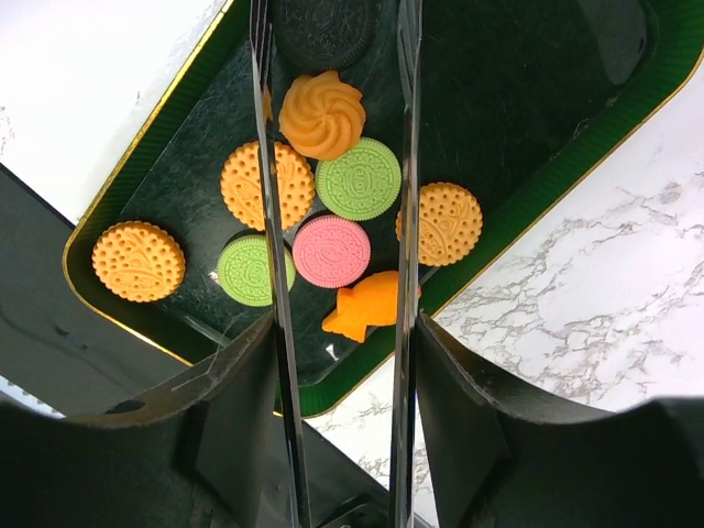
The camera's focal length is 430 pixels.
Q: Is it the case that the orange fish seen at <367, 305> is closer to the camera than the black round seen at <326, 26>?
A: No.
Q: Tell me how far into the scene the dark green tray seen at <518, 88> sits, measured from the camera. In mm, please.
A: 220 mm.
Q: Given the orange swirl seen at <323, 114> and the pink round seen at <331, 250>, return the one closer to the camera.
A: The orange swirl.
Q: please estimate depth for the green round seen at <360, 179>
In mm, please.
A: 225 mm.
